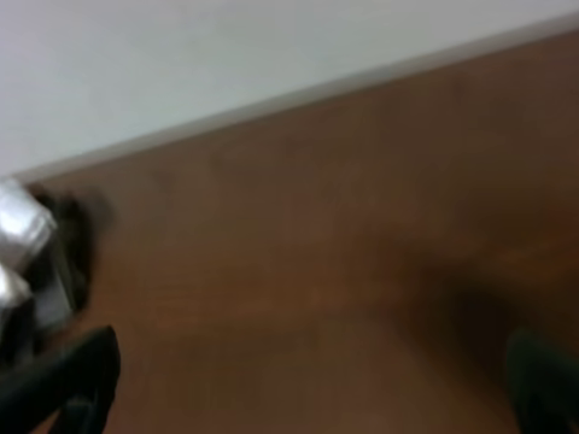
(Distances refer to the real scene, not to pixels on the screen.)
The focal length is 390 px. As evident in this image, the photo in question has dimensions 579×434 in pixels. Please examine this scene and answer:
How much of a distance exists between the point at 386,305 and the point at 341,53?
357 mm

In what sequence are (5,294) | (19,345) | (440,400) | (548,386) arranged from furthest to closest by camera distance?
(19,345) → (5,294) → (440,400) → (548,386)

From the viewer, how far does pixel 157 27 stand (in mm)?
518

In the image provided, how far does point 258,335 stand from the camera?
0.365 m

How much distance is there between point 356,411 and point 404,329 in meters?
0.075

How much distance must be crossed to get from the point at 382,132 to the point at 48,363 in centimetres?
44.7

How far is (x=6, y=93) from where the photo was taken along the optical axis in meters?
0.612

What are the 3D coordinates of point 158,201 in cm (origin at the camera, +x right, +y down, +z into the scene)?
(-17.9, -2.1, 54.7)

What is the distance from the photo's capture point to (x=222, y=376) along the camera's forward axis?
0.354 metres

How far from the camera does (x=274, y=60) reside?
1.785 feet

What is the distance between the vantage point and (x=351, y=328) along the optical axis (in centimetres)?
33.7

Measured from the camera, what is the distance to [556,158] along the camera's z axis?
0.362 meters

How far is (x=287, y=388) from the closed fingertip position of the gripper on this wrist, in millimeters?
255

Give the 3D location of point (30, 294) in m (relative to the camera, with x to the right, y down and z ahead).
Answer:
(-0.290, 0.087, 0.452)

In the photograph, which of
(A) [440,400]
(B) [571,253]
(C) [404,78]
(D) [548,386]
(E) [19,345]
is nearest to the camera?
(D) [548,386]

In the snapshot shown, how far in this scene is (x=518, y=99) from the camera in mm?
426

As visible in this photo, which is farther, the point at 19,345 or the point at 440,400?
the point at 19,345

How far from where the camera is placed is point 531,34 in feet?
1.583

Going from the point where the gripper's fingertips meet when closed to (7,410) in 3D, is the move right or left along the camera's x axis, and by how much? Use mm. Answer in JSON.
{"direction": "left", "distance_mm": 50}

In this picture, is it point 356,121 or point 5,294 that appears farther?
point 356,121

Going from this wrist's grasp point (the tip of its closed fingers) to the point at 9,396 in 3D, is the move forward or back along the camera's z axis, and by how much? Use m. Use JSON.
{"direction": "back", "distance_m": 0.030}

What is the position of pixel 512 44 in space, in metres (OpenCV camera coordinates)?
(0.287, -0.223, 0.485)

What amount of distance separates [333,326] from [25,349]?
35.2 cm

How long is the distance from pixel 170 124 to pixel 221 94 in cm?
10.8

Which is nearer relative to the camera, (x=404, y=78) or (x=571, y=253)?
(x=571, y=253)

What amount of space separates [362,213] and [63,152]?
1.854 feet

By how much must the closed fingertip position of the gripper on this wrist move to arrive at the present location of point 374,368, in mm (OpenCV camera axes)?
(63, 87, 215)
